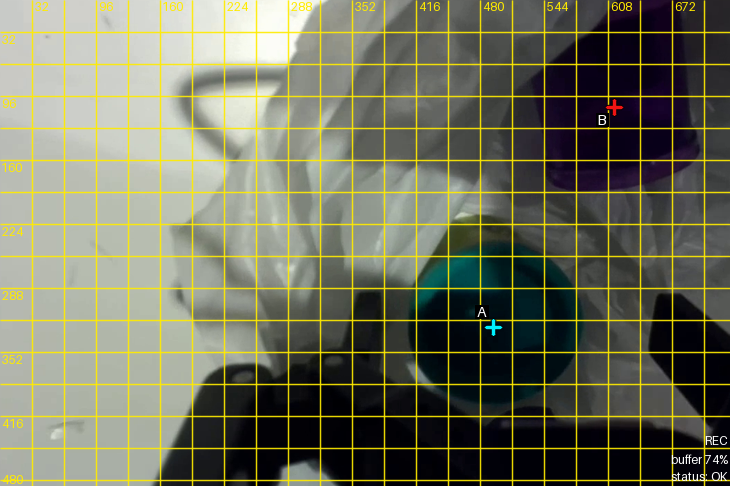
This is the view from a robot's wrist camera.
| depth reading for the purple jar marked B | 6 inches |
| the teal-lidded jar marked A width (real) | 2 inches |
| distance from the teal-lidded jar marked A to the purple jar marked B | 3 inches |
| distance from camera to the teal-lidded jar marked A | 6 inches |
